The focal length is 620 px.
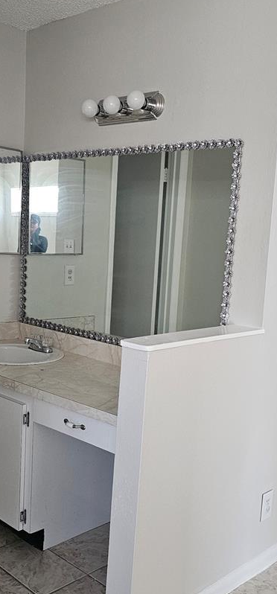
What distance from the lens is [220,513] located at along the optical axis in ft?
6.93

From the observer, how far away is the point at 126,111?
8.35 feet

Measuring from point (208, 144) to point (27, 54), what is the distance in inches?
49.6

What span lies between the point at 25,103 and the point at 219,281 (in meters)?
1.47

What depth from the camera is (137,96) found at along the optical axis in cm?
240

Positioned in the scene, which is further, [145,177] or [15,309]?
[15,309]

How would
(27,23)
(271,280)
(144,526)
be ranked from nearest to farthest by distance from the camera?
1. (144,526)
2. (271,280)
3. (27,23)

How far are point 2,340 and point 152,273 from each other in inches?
38.4

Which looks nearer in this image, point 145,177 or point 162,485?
point 162,485

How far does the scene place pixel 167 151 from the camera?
2.43 metres

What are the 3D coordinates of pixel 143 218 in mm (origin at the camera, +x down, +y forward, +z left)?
(-318, 2531, -19)

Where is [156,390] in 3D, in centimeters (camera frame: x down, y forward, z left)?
(27, 174, -5)

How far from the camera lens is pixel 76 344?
2.81 metres

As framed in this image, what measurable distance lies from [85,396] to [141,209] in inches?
32.6

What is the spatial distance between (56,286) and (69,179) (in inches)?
19.7

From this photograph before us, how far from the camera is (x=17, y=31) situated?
3.00 meters

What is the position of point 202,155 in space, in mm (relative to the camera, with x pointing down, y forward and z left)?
(-524, 2319, -238)

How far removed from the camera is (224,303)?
2248 mm

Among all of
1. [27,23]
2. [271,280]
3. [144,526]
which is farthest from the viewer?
[27,23]

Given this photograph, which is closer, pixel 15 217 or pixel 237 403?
pixel 237 403

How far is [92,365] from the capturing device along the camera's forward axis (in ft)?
8.64

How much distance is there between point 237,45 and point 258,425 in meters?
1.34

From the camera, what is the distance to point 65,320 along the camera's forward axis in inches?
113
